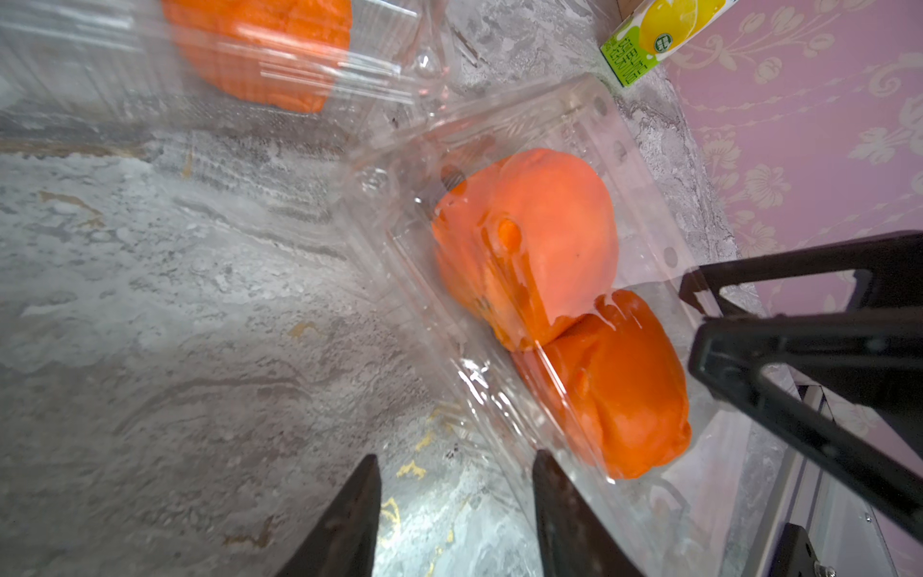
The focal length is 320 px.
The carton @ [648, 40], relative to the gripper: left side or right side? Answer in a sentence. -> To grasp the carton @ [648, 40], the jaws have to slide right.
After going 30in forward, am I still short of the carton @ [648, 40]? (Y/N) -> N
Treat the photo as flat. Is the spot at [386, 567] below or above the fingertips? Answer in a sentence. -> The spot at [386, 567] appears below the fingertips in the photo.
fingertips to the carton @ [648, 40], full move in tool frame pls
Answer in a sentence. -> The TCP reaches the carton @ [648, 40] after a tool-frame translation of 6.5in right, 5.4in up and 10.8in forward.
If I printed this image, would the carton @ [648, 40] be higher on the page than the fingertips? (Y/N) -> Y.
